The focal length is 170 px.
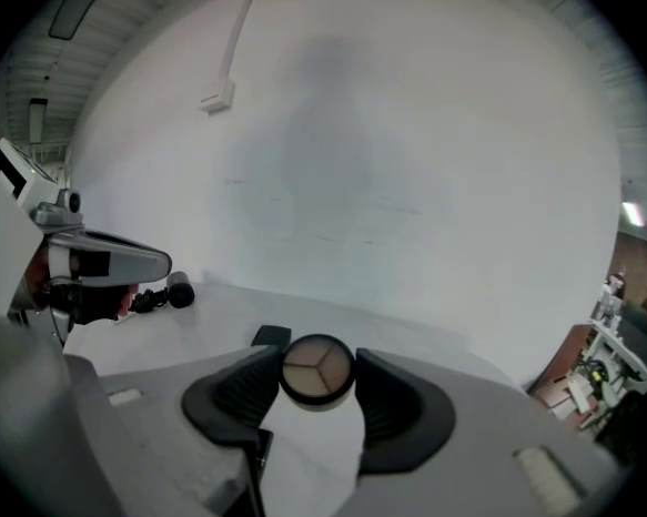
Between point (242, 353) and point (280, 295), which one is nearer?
point (242, 353)

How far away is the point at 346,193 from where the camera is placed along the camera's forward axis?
0.371m

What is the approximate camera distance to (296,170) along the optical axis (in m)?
0.373

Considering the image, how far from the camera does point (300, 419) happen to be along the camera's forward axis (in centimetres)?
16.8

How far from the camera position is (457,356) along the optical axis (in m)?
0.268

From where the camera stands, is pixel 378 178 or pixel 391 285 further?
pixel 391 285

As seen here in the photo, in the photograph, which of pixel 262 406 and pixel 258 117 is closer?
pixel 262 406

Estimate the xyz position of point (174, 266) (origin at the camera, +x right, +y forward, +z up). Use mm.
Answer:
(-585, 530, -28)

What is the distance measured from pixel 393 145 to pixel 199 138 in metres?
0.545

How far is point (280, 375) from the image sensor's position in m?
0.088

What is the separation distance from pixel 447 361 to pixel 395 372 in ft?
1.096

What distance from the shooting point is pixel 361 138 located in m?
0.330

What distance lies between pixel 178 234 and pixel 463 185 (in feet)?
2.850

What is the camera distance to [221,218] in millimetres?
438

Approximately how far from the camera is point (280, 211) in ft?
1.335

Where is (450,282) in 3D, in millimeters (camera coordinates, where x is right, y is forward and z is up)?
(334, 382, -60)

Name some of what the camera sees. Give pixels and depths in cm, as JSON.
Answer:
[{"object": "round compact", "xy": [319, 369], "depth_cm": 8.9}]

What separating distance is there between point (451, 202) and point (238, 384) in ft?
1.556
